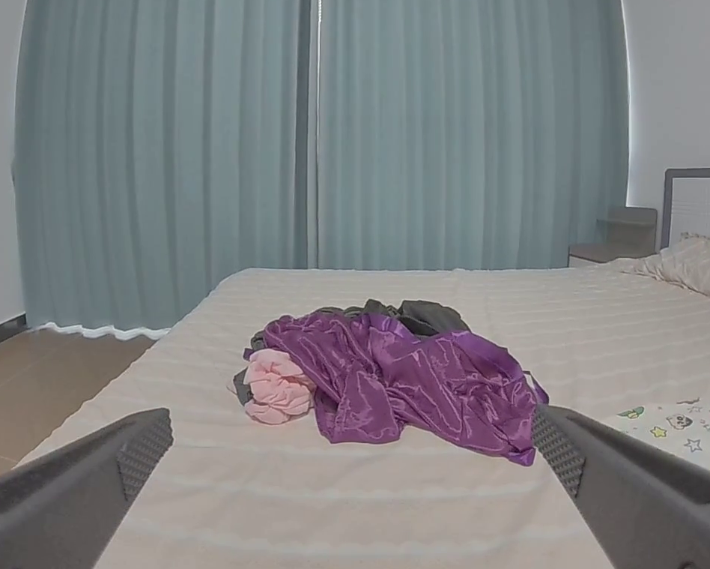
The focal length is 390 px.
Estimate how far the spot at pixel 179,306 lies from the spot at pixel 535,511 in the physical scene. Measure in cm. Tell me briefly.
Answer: Somewhere around 178.6 cm.
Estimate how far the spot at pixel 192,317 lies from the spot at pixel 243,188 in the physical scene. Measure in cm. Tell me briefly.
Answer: Somewhere around 89.8 cm.
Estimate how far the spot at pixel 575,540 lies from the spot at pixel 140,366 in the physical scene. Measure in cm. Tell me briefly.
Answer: Somewhere around 72.6 cm.
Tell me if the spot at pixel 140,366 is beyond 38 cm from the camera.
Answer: yes
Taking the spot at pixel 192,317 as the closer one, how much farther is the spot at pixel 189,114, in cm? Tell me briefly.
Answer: Around 61.8 cm, I think.
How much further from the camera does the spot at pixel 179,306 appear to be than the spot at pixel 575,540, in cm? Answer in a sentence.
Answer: That's about 149.1 cm.
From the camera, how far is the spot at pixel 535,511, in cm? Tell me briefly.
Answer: Approximately 37.0 cm.
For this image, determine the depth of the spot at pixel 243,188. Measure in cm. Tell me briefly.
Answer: About 169.3 cm.
